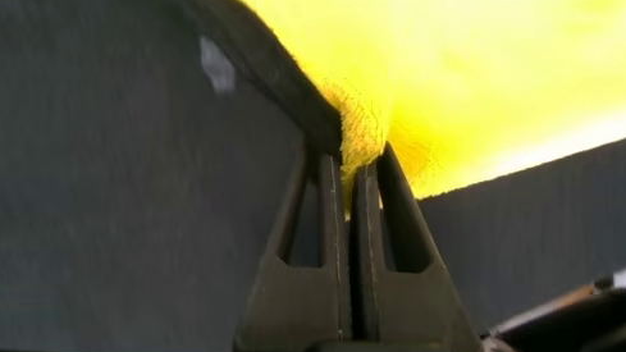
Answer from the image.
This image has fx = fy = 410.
What's the distance to the point at (219, 240) from the camera position?
A) 227 mm
B) 383 mm
Answer: A)
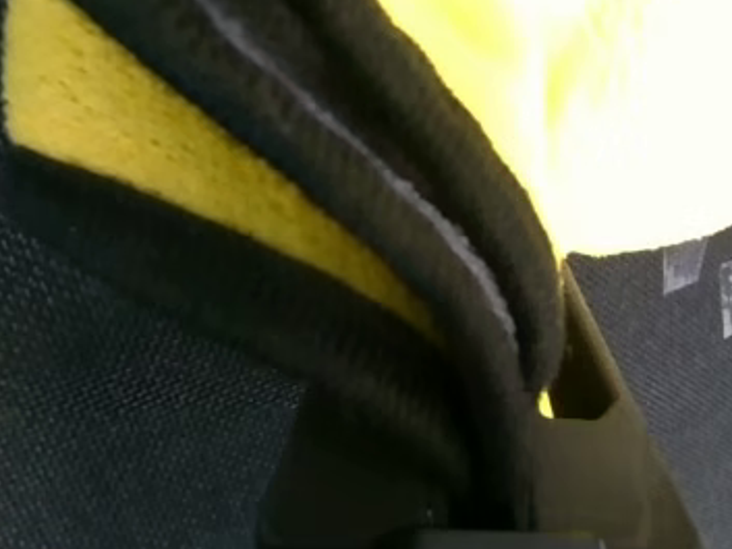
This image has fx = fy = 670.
What's the distance to the point at (299, 481) from the camera position?
A) 72 mm
B) 34 mm
Answer: A)
